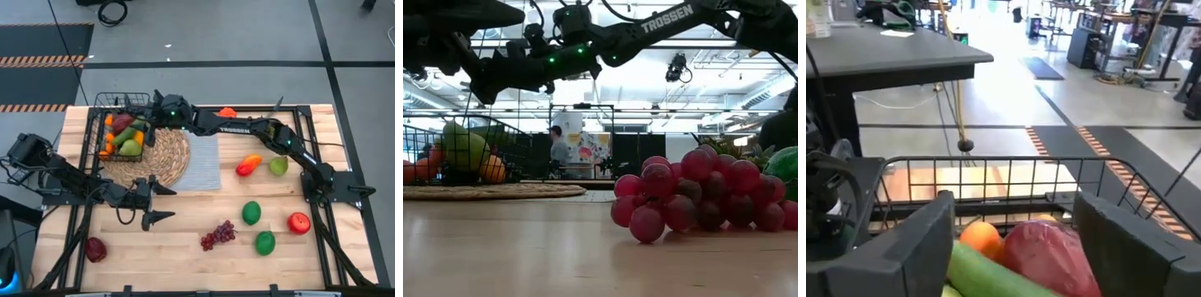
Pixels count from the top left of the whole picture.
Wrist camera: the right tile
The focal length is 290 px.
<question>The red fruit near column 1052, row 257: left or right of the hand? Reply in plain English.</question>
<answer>To grasp the red fruit near column 1052, row 257, the jaws have to slide right.</answer>
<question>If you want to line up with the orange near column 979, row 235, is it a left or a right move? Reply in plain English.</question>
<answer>To center on the orange near column 979, row 235, the arm must translate left.</answer>
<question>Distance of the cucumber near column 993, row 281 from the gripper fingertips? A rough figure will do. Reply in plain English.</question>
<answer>The cucumber near column 993, row 281 lies roughly 12 centimetres from the fingertips.</answer>
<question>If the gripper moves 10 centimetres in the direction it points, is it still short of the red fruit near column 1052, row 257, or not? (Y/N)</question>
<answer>N</answer>
